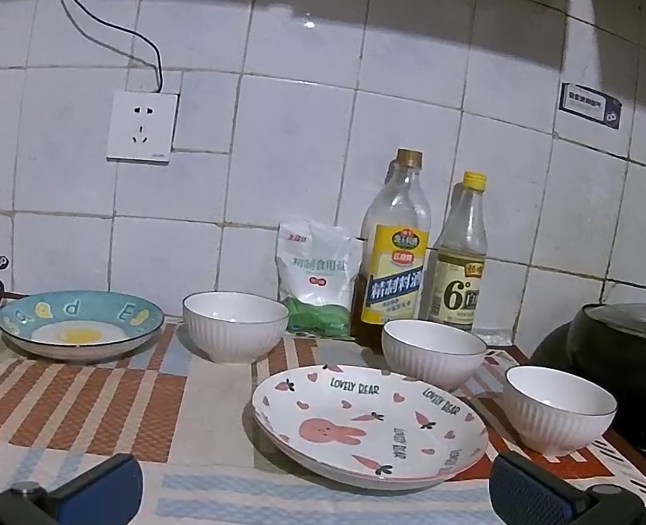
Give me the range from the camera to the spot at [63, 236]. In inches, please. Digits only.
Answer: 26.9
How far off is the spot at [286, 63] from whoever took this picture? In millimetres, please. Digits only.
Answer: 679
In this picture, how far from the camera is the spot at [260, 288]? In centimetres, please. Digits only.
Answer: 73.4
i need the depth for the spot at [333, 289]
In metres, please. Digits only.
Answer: 0.701
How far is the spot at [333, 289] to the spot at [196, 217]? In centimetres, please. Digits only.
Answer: 20.6
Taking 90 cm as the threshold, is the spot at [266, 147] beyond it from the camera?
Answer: No.
